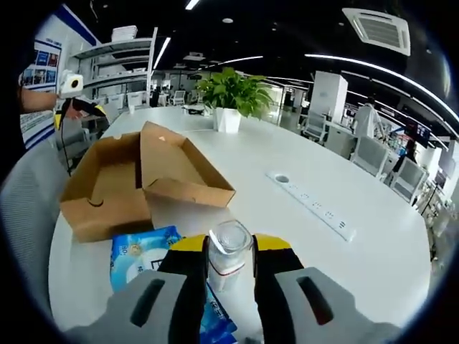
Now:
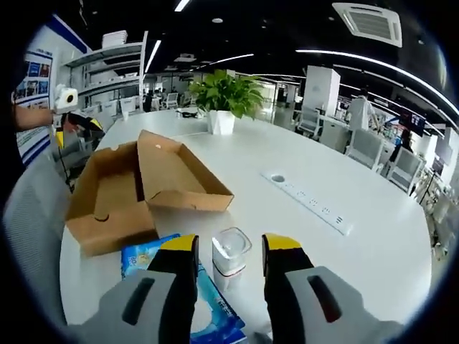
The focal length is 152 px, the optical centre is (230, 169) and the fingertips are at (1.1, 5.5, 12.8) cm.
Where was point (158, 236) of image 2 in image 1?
[153, 226]
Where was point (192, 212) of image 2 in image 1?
[192, 205]
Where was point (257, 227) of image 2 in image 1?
[258, 225]
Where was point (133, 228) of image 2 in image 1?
[128, 217]
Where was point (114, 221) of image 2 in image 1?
[109, 207]
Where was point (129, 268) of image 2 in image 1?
[119, 257]
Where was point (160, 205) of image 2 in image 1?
[158, 194]
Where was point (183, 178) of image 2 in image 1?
[184, 170]
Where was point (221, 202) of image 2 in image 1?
[222, 198]
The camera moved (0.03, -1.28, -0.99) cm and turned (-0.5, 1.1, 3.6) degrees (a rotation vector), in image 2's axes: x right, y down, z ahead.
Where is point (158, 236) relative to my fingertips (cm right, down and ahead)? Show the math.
Same point in image 1: (153, 226)
Lens distortion: too large to triangulate
Estimated depth ≈ 22.3 cm
Right of the camera ≈ -12.4 cm
Down from the camera ≈ 11.6 cm
From the fingertips = (right, down, depth) − fingertips = (-12.4, 11.6, 22.3) − (1.1, 5.5, 12.8) = (-13.5, 6.1, 9.5) cm
Would closing now pinch that exact spot? no
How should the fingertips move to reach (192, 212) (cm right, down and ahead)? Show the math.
Same point in image 1: (192, 205)
Lens distortion: small
Corrected for the turn = (192, 205) rotated by (0.5, -1.1, -3.6) degrees = (191, 206)
Shift in y = 206 − 212 = -6 px, too small to triangulate
Estimated depth ≈ 29.5 cm
Right of the camera ≈ -7.7 cm
Down from the camera ≈ 8.8 cm
From the fingertips = (right, down, depth) − fingertips = (-7.7, 8.8, 29.5) − (1.1, 5.5, 12.8) = (-8.8, 3.3, 16.7) cm
Would closing now pinch that exact spot? no
